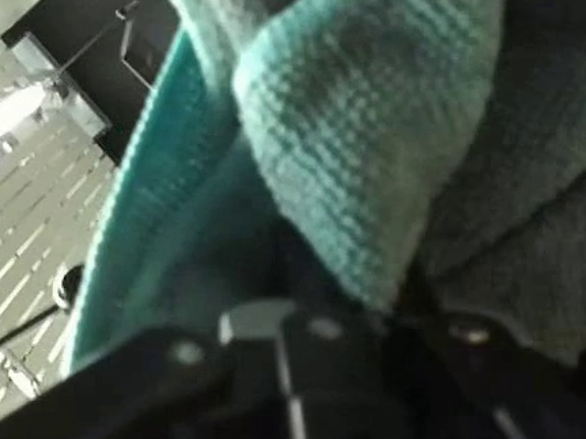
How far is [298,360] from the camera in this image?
12.4 cm

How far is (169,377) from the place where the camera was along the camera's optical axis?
115 mm

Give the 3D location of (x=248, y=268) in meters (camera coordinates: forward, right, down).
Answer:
(0.157, -0.007, 0.008)

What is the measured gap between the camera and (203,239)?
15.4cm

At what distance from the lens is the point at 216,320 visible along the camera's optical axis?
15.5 cm

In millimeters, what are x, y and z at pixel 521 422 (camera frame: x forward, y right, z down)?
(108, 23, 21)

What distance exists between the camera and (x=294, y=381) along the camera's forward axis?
118 millimetres

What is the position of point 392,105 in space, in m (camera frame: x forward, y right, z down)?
(0.136, 0.013, -0.015)

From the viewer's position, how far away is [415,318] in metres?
0.143

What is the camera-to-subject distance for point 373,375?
121 mm

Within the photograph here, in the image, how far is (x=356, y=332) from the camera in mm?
133

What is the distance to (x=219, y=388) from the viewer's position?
0.118 m
